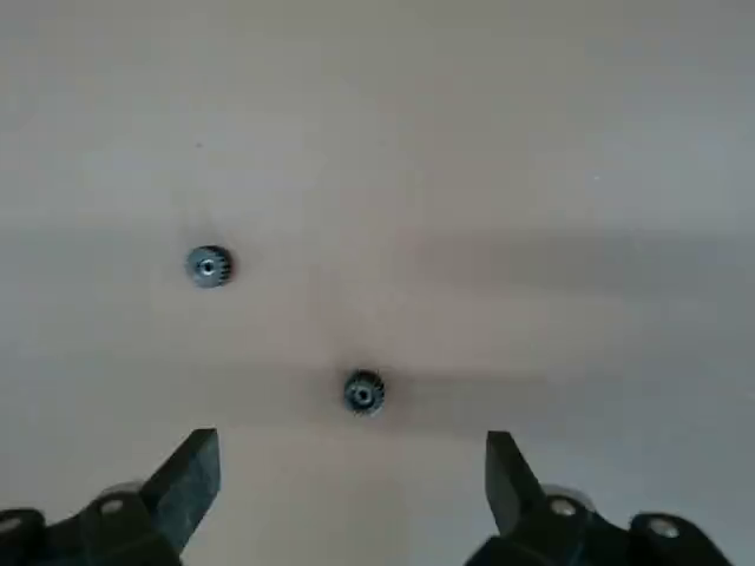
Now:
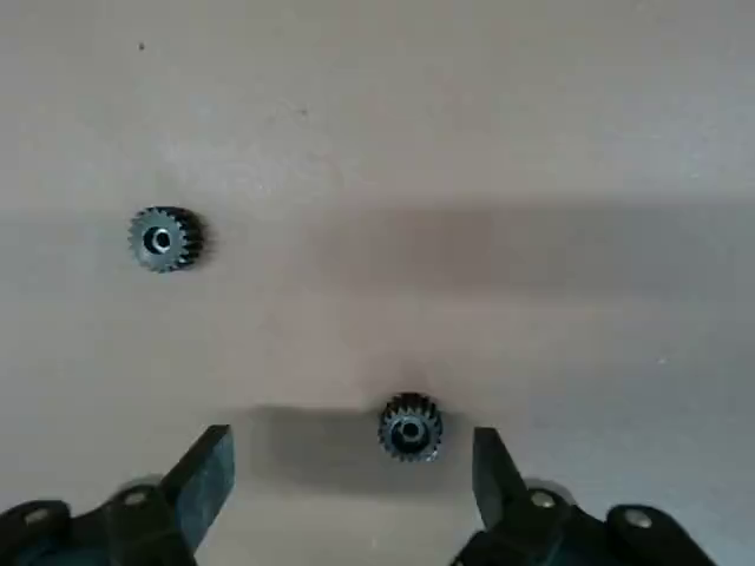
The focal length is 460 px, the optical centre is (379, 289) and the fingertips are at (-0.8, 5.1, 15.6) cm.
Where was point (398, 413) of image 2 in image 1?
[355, 384]
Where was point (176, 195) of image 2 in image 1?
[217, 237]
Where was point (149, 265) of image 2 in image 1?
[199, 283]
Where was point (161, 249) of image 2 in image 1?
[207, 273]
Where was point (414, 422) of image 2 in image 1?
[365, 390]
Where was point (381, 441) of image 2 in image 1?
[342, 402]
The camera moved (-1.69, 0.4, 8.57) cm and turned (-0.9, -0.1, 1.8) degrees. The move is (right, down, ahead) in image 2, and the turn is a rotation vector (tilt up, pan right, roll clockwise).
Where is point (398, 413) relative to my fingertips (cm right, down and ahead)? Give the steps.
Same point in image 1: (355, 384)
Lens distortion: small
Without the rotation = (355, 384) rotated by (0.9, 0.1, -1.8) degrees = (359, 377)
Shift in x = 359 - 398 = -39 px
Pixels from centre = 359 - 379 = -20 px
Depth = (focal length * move right - pixels from centre * move ahead) / shift = (460 * (-1.69) - (-20) * 8.57) / (-39) = (-777.4 - (-171.4)) / (-39) = -606 / (-39) = 15.5 cm
Right of the camera = (x - centre x) * depth / focal length = (398 - 379) * 15.5 / 460 = 0.6 cm
Down from the camera = (y - centre y) * depth / focal length = (413 - 289) * 15.5 / 460 = 4.2 cm
Offset = (right, down, depth) - fingertips = (0.6, 4.2, 15.5) - (-0.8, 5.1, 15.6) = (1.4, -0.9, -0.1) cm
Would the fingertips close on that exact spot? yes
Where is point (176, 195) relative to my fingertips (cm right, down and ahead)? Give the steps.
Same point in image 1: (217, 237)
Lens distortion: small
Without the rotation = (217, 237) rotated by (0.9, 0.1, -1.8) degrees = (216, 235)
Shift in x = 216 - 176 = 40 px
Pixels from centre = 216 - 379 = -163 px
Depth = (focal length * move right - pixels from centre * move ahead) / shift = (460 * (-1.69) - (-163) * 8.57) / 40 = (-777.4 - (-1396.91)) / 40 = 619.51 / 40 = 15.5 cm
Right of the camera = (x - centre x) * depth / focal length = (176 - 379) * 15.5 / 460 = -6.8 cm
Down from the camera = (y - centre y) * depth / focal length = (195 - 289) * 15.5 / 460 = -3.2 cm
Offset = (right, down, depth) - fingertips = (-6.8, -3.2, 15.5) - (-0.8, 5.1, 15.6) = (-6.0, -8.3, -0.1) cm
Would the fingertips close on that exact spot? no
